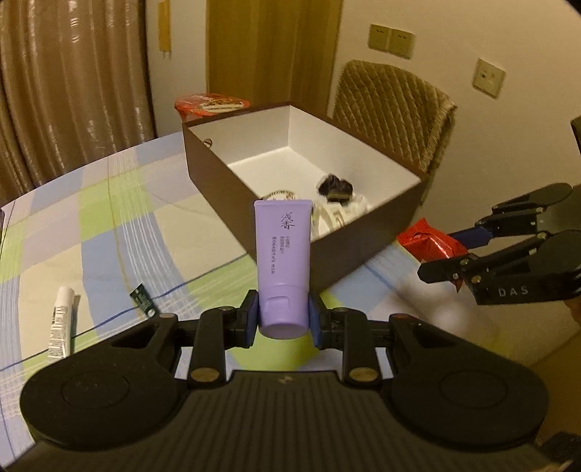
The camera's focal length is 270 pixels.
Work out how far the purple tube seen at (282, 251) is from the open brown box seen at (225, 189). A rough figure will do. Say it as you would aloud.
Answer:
Twenty-four centimetres.
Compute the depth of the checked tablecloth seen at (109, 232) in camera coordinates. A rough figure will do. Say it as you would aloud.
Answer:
Thirty-nine centimetres.
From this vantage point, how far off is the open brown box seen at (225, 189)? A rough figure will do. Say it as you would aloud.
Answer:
Thirty-five centimetres.
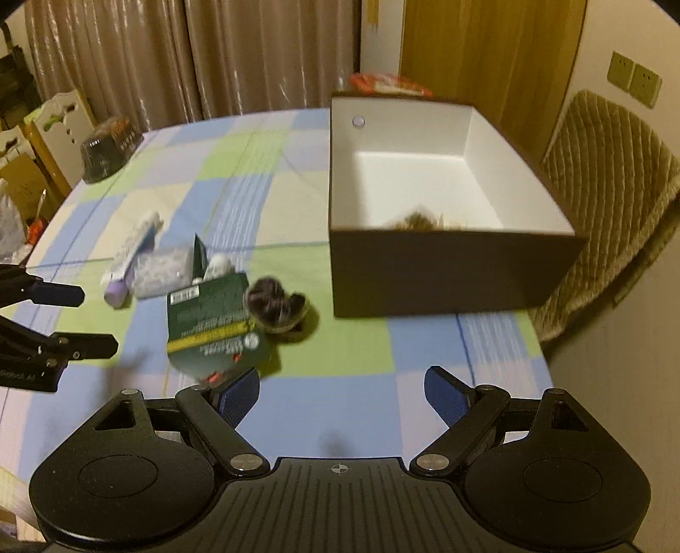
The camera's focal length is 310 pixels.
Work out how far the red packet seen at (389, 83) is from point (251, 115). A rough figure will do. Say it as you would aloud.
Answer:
Thirty-three centimetres.
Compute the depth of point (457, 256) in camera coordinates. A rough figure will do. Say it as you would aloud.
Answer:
Twenty-five centimetres.
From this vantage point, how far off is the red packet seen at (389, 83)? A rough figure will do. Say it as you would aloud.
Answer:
Fifty-three centimetres.
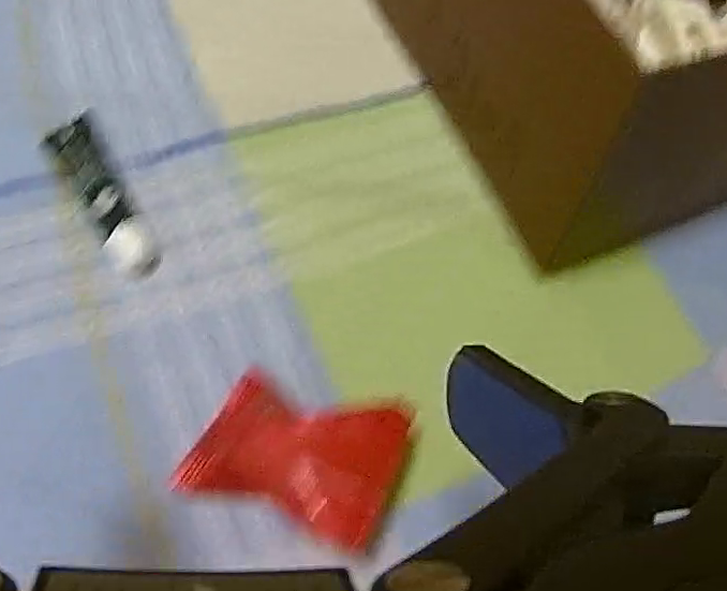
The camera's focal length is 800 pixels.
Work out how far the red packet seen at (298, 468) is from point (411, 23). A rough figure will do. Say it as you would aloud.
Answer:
Twenty-two centimetres.
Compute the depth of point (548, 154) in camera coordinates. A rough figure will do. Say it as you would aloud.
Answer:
Twenty-nine centimetres.
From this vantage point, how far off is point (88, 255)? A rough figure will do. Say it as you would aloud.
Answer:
Thirty centimetres.
